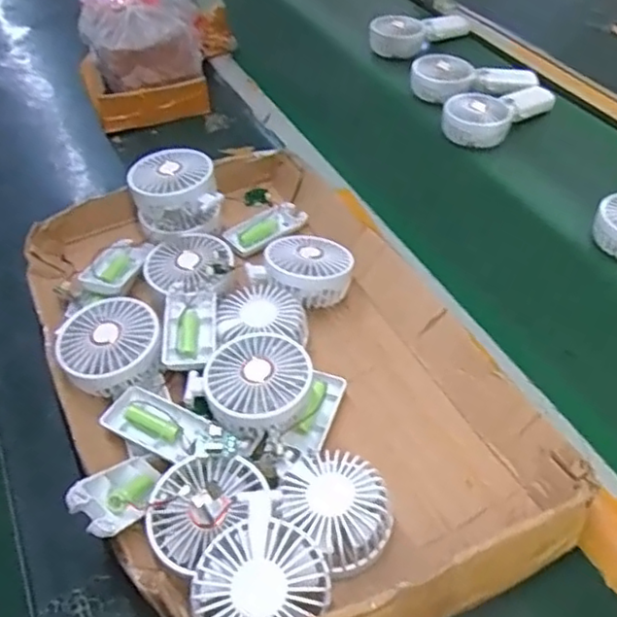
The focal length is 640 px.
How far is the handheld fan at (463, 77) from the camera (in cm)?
94.5
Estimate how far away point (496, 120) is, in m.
0.873
